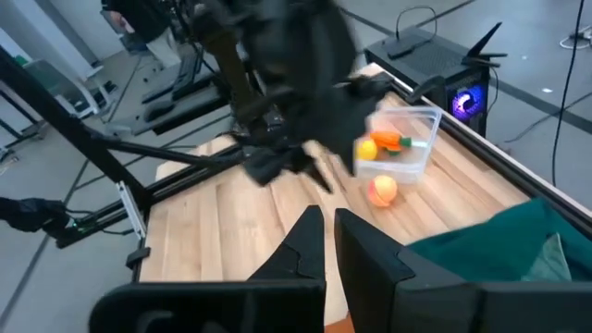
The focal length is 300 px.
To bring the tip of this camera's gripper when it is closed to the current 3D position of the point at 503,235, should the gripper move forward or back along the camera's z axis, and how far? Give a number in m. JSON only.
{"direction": "forward", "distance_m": 0.276}

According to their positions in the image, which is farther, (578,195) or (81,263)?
(81,263)

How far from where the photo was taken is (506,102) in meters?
1.801

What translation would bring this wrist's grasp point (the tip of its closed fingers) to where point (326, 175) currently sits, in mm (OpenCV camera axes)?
(64, -3, 555)

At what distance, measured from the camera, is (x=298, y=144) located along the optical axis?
0.324 m

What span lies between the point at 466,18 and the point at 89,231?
3226mm

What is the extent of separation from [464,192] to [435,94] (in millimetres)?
303

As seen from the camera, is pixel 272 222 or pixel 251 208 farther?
pixel 251 208

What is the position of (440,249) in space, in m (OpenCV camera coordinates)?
(0.204, 0.112, 0.412)

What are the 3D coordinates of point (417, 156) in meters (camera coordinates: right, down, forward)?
(0.252, -0.023, 0.607)

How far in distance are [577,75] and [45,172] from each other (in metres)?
5.121

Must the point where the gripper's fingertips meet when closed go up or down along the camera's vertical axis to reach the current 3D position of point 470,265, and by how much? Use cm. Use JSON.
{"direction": "down", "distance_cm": 10.9}

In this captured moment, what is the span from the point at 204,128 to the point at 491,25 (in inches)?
101.51

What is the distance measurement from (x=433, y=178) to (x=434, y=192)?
33mm

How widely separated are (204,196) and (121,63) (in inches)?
201.62

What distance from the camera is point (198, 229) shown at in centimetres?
68.7

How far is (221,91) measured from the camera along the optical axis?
3.462ft

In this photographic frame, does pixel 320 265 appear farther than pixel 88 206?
No

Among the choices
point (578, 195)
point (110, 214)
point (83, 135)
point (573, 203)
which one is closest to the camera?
point (573, 203)

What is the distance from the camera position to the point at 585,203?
4.063ft

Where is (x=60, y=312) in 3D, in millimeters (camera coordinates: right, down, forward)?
(-1441, 891, 1835)

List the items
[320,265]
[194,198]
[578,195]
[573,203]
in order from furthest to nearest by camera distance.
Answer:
1. [578,195]
2. [194,198]
3. [573,203]
4. [320,265]

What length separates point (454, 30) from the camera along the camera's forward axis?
262.3cm

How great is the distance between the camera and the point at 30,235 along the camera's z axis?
2657 millimetres

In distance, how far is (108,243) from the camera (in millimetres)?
2166

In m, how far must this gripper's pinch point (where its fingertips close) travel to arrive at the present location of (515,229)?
0.395

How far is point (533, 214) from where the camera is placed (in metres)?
0.387
